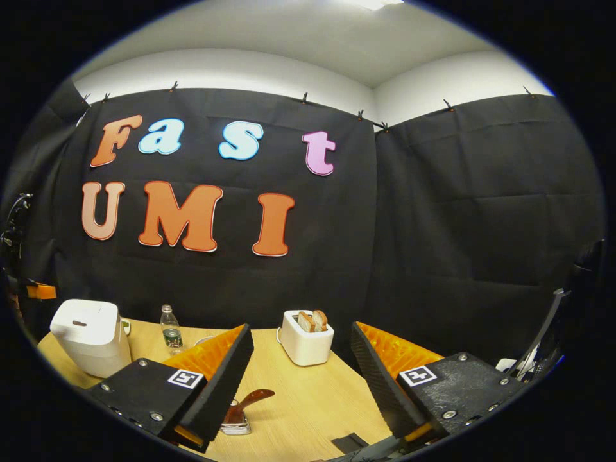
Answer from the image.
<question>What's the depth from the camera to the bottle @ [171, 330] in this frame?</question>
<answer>45.8 centimeters.</answer>
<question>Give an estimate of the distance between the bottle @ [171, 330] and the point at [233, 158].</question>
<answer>81.2 centimeters.</answer>
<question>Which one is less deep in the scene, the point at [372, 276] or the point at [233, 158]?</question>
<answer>The point at [233, 158].</answer>
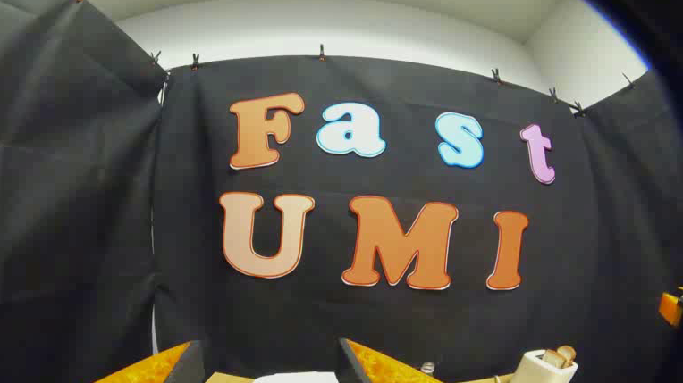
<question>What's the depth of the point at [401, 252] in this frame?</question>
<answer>85.3 centimeters.</answer>
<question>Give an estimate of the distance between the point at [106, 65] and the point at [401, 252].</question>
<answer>120.5 centimeters.</answer>
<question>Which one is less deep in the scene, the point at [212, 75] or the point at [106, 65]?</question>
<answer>The point at [106, 65].</answer>
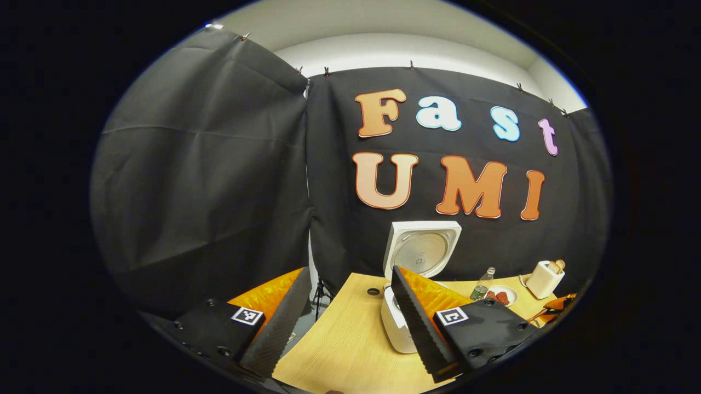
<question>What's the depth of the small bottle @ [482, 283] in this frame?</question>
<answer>41.7 centimeters.</answer>
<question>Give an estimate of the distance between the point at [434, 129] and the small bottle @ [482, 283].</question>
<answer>78.7 centimeters.</answer>
